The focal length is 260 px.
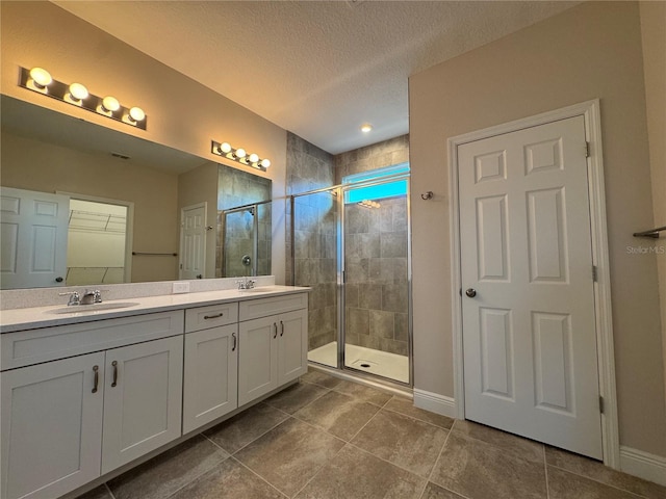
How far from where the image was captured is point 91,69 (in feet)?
5.53

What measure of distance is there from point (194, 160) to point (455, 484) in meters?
2.77

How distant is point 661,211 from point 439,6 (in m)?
1.65

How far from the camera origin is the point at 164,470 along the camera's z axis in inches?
54.3

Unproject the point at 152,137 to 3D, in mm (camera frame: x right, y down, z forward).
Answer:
(-1358, -841, 1958)

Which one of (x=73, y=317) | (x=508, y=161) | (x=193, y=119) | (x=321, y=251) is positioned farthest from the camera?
(x=321, y=251)

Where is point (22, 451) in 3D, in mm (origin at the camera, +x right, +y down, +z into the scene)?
(-1219, 794, 1021)

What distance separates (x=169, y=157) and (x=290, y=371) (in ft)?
6.56

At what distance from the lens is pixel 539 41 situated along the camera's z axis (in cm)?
166

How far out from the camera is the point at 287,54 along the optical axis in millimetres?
1938

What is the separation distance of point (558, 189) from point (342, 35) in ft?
5.62

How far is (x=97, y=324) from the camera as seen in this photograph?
47.6 inches

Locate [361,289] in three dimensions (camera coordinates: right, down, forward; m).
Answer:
(0.37, 0.52, 3.39)

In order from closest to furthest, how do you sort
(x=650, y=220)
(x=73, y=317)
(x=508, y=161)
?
(x=73, y=317) → (x=650, y=220) → (x=508, y=161)

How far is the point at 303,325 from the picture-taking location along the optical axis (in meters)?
2.33

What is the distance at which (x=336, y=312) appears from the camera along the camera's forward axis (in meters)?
3.21

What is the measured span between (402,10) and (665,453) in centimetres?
280

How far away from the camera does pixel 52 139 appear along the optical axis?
156cm

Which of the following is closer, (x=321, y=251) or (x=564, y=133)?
(x=564, y=133)

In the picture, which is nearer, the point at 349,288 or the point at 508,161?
the point at 508,161

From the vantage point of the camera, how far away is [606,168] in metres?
1.44

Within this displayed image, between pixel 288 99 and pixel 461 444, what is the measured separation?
3.02m

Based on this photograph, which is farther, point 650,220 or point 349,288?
point 349,288
